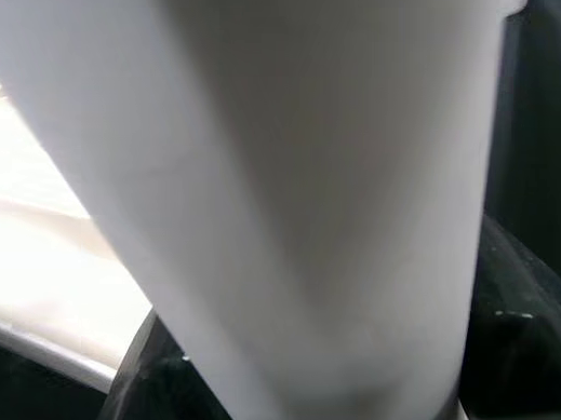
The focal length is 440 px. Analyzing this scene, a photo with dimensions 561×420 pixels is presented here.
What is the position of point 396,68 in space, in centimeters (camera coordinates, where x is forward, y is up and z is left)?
(5.2, 1.7, -1.4)

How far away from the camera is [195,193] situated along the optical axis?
0.185 ft

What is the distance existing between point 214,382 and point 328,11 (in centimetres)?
5.1

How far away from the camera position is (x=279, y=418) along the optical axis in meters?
0.06

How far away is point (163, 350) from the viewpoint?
0.210 ft

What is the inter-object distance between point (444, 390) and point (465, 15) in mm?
51

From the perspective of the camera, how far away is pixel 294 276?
6.3 centimetres

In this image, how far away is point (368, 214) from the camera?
0.06 m

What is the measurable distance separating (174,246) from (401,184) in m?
0.03

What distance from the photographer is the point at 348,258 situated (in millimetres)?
63

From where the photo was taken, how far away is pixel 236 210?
0.189ft

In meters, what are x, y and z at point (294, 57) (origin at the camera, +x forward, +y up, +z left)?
(0.049, 0.017, -0.002)

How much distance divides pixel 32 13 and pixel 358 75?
36 mm

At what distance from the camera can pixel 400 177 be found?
0.194 feet

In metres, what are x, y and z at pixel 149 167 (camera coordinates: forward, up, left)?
(0.055, 0.005, 0.016)

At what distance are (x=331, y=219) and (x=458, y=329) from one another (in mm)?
23

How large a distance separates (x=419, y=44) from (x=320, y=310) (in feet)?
0.13

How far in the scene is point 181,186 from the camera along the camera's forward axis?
2.21 inches
